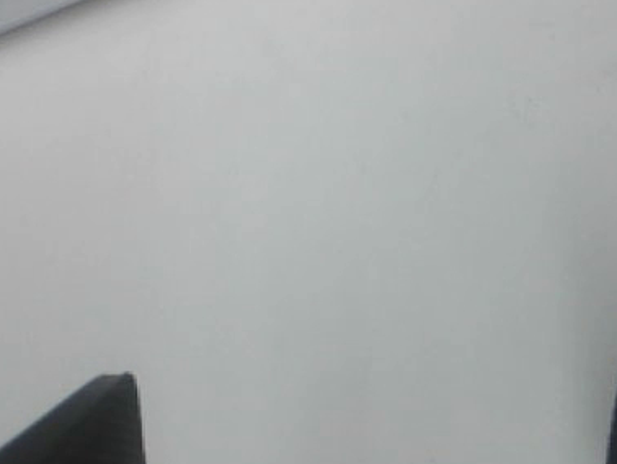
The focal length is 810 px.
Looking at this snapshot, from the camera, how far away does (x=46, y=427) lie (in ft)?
0.332

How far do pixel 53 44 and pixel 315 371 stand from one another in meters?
0.224

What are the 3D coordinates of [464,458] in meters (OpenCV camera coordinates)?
(0.045, 0.066, 0.236)

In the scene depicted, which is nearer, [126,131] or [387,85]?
[387,85]

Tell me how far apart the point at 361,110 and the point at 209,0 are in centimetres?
9.9

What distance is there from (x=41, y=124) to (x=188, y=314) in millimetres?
138

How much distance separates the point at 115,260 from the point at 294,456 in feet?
0.398

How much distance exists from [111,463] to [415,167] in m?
0.178

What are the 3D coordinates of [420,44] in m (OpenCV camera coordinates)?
(0.039, -0.065, 0.279)

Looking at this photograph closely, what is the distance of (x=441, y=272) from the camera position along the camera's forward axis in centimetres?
25.4

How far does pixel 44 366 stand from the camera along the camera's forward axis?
35.3 centimetres

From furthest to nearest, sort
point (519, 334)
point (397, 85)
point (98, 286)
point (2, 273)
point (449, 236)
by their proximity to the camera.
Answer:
point (2, 273)
point (98, 286)
point (397, 85)
point (449, 236)
point (519, 334)

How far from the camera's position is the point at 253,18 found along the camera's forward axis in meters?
0.328

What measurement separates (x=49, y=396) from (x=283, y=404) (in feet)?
0.395

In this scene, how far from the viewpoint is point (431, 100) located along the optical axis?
27.1cm

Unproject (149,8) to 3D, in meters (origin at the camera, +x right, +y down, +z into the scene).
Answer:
(-0.070, -0.098, 0.366)

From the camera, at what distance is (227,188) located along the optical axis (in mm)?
315

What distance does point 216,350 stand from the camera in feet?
0.987

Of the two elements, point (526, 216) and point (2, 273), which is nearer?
point (526, 216)

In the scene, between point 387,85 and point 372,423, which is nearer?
point 372,423

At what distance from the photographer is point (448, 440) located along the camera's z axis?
0.788 ft

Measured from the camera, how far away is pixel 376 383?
0.849 ft

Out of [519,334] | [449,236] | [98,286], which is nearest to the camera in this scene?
[519,334]
